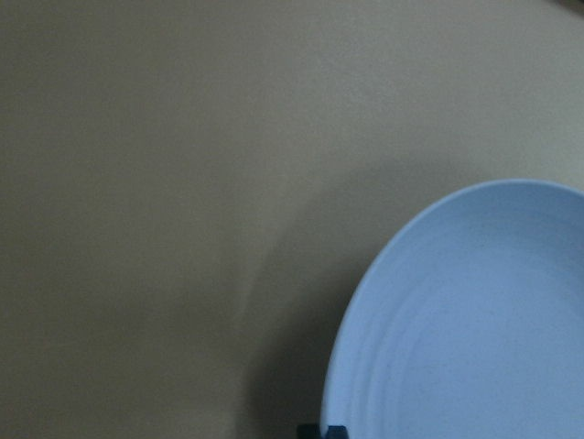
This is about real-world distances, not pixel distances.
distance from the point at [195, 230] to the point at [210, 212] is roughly 1.1 centimeters
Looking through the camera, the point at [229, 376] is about 18.3 centimeters away.
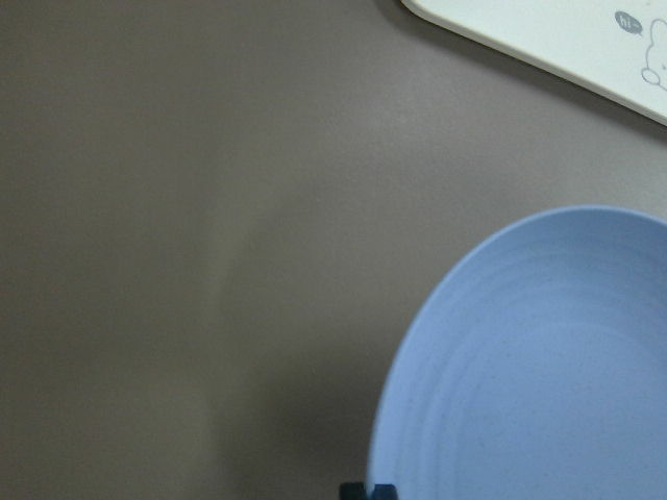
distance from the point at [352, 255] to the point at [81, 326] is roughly 13.1 centimeters
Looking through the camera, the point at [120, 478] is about 20.3 centimeters away.
